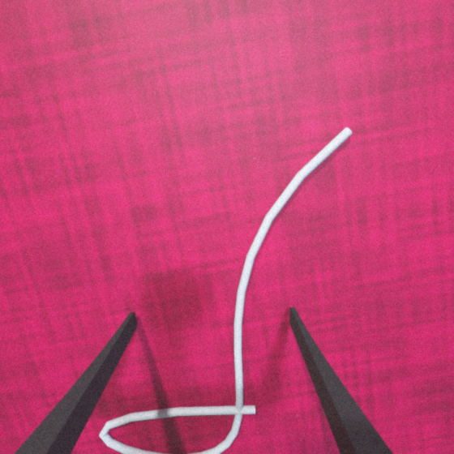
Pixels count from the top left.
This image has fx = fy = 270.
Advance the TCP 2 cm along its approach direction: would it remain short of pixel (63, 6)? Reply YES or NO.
NO
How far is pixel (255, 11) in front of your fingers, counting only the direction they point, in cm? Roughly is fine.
1 cm
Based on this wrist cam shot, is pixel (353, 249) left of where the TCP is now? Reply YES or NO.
NO
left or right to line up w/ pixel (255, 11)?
Right
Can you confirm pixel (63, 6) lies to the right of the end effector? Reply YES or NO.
NO
